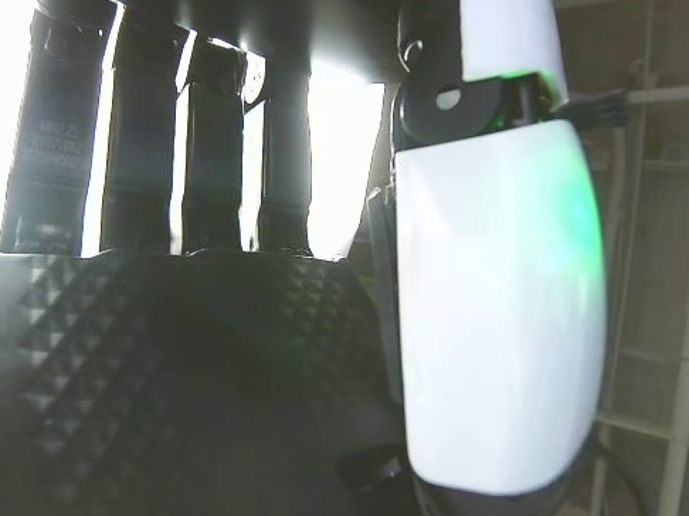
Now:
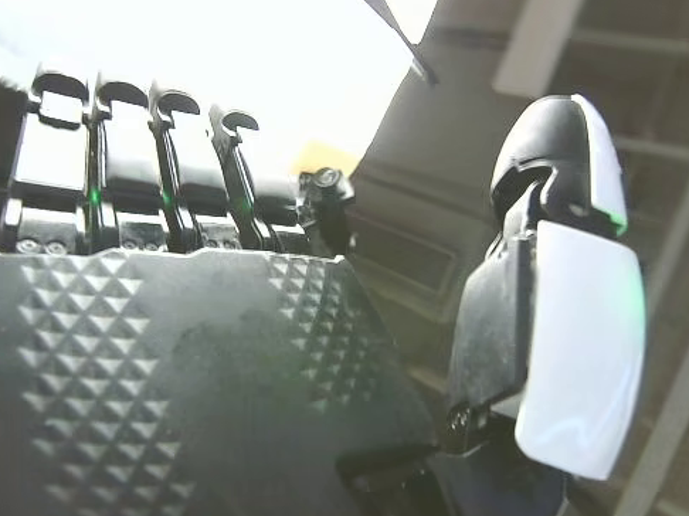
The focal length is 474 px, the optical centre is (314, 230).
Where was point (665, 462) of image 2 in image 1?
out of view
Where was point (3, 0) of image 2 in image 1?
out of view
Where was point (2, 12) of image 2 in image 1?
out of view
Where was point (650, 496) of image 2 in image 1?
out of view
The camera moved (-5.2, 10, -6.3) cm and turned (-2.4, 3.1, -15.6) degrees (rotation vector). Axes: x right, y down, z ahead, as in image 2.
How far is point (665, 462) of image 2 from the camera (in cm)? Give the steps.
Match in image 1: out of view, so can't triangulate
Depth by eye ≈ 188.3 cm
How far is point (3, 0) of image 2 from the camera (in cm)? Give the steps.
Match in image 1: out of view, so can't triangulate
Depth by eye ≈ 36.9 cm
